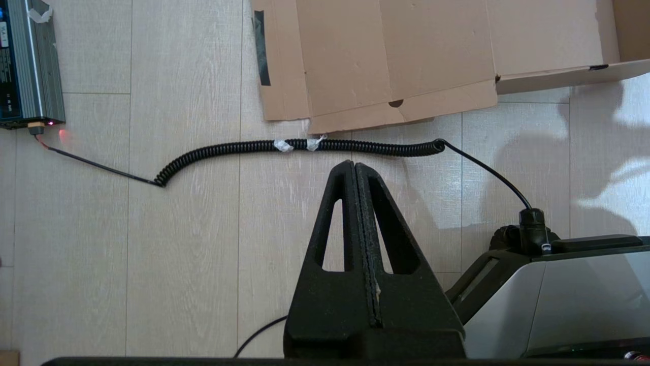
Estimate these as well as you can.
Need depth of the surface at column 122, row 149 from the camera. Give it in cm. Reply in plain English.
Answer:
Measured from the camera, the surface at column 122, row 149 is 60.7 cm away.
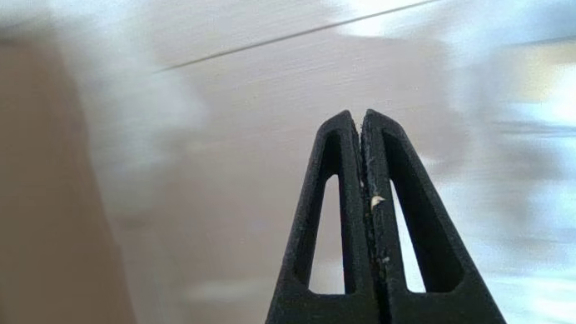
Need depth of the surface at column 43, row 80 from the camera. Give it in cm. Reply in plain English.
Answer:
Measured from the camera, the surface at column 43, row 80 is 32.3 cm away.
